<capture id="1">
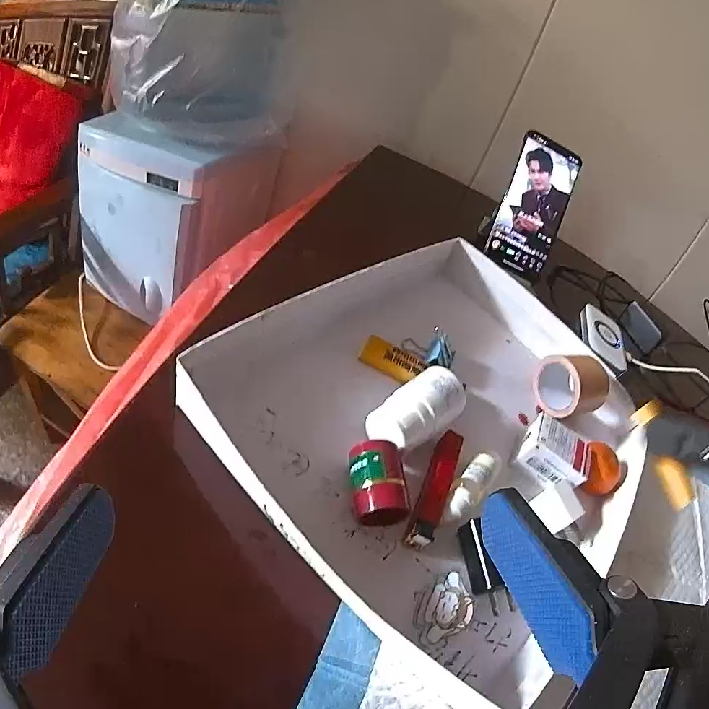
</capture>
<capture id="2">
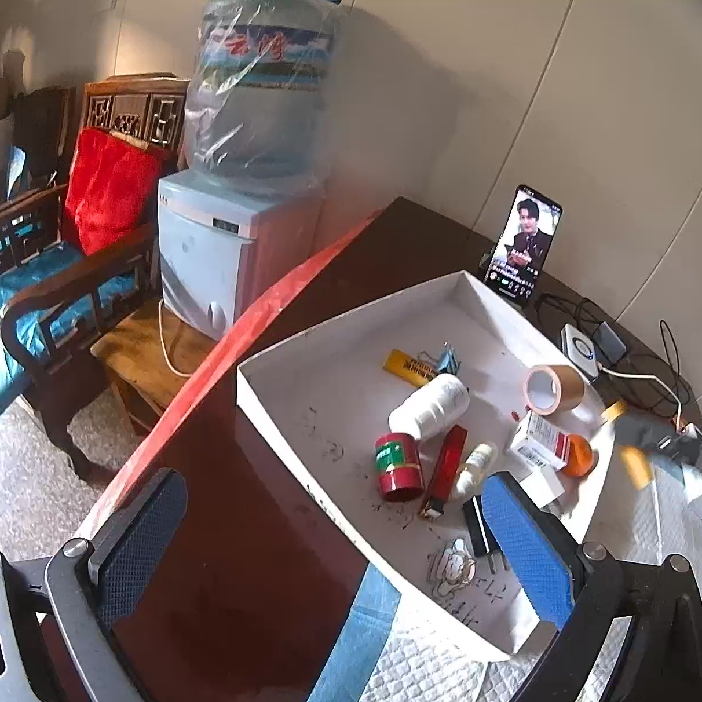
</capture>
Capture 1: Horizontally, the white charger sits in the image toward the right.
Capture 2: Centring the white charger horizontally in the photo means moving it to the left.
